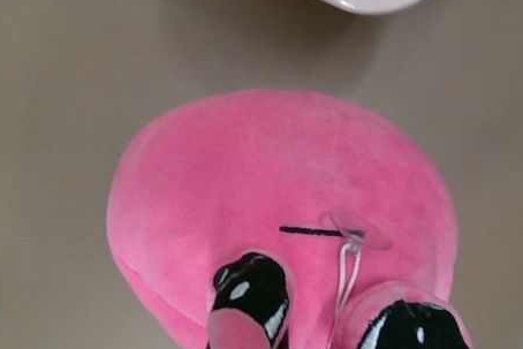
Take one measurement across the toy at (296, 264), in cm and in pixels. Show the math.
True size ~ 14.8 cm
Opposite edges: (128, 281), (455, 249)
Apparent size = sqrt((455 - 128)**2 + (281 - 249)**2) = 329 px
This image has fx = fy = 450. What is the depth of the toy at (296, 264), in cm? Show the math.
Depth = focal length * true size / apparent size = 450 * 14.8 / 329 = 20.2 cm
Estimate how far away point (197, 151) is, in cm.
21.2
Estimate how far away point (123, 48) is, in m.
0.456
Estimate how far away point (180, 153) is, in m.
0.212
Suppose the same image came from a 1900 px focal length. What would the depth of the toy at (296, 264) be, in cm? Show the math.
Depth = focal length * true size / apparent size = 1900 * 14.8 / 329 = 85.5 cm
